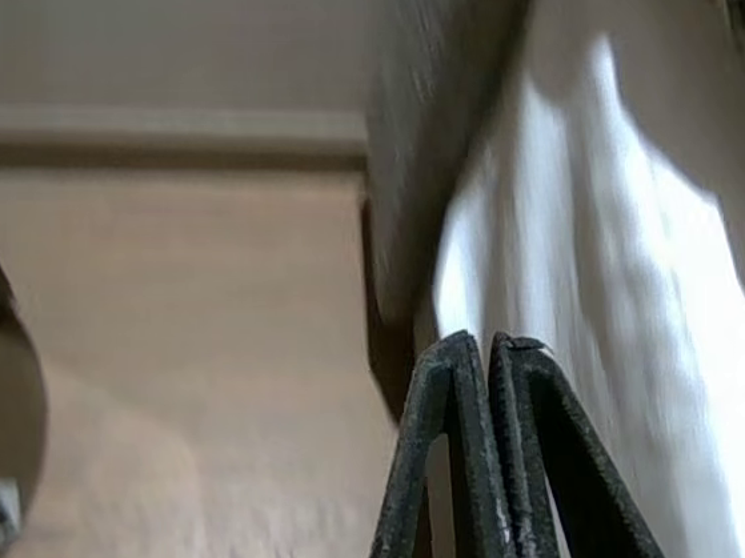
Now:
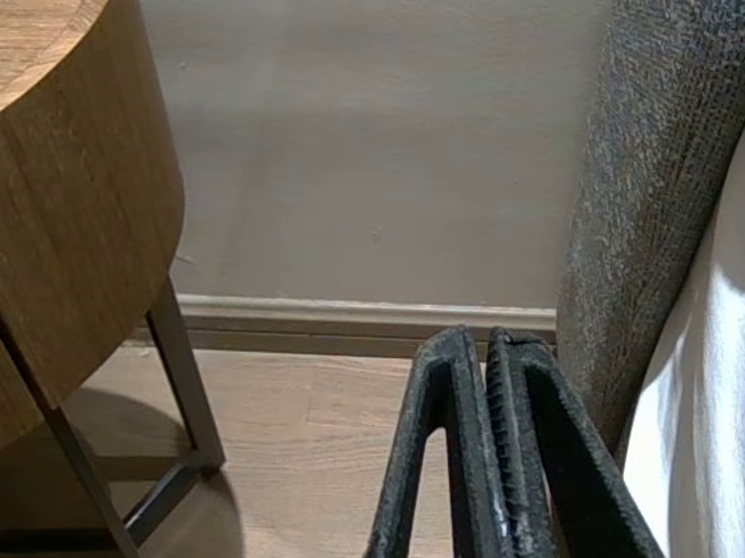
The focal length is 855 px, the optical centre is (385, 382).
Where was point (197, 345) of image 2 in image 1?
out of view
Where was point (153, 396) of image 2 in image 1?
out of view
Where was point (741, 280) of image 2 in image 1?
[552, 93]
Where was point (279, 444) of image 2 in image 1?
[74, 278]
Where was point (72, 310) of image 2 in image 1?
out of view
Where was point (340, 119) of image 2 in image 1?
out of view
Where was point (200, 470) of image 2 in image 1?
out of view
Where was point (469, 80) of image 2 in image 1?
out of view
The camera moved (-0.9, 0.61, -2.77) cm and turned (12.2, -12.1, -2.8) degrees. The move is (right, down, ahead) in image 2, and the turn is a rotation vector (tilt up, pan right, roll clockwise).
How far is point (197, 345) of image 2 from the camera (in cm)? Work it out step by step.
Same point in image 1: out of view, so can't triangulate
Depth by eye ≈ 100.9 cm
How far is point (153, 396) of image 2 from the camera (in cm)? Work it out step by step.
Same point in image 1: out of view, so can't triangulate
Depth by eye ≈ 99.0 cm
